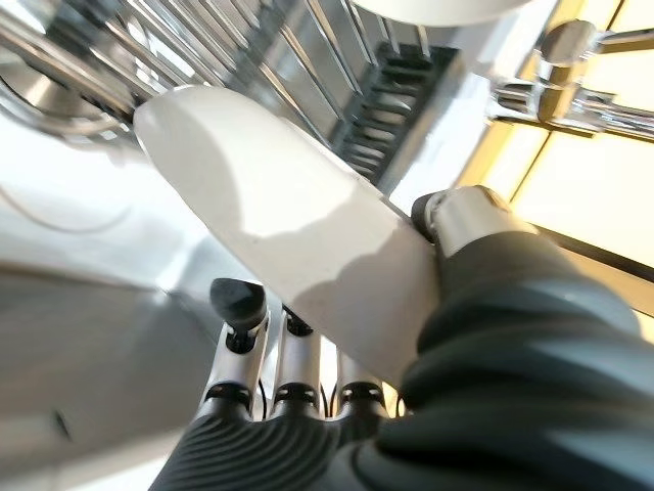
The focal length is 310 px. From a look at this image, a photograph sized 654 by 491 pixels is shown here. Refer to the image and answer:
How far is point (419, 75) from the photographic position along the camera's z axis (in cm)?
26.3

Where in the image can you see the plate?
[275, 256]
